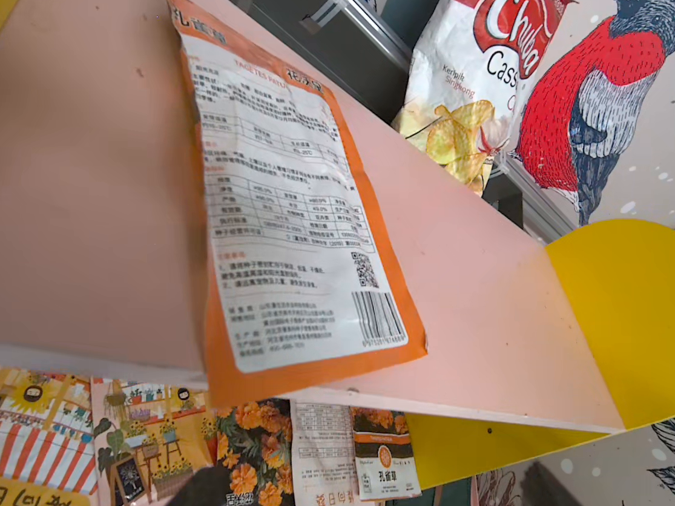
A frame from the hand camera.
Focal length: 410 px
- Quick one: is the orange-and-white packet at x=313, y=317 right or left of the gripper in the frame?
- Left.
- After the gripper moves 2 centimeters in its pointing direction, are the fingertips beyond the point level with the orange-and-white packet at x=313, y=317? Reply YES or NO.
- NO.
